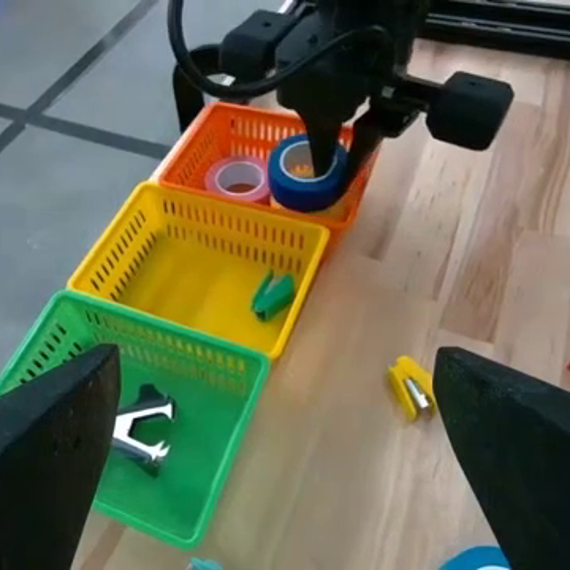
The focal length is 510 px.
In the gripper's frame, the orange basket at (235,132) sits relative to its pointing line, up or down, at 3.1cm up.
The depth at the pink roll at (238,174) is 44.7cm.
With the gripper as reference, the green basket at (206,371) sits to the left.
Measured sideways from the fingers, the position of the pink roll at (238,174) is 0.7cm left.
Relative to the camera, the green basket at (206,371) sits at a depth of 34.0cm.
Moving straight along its axis, the tool tip reaches the level of the orange basket at (235,132) after 38.4cm.
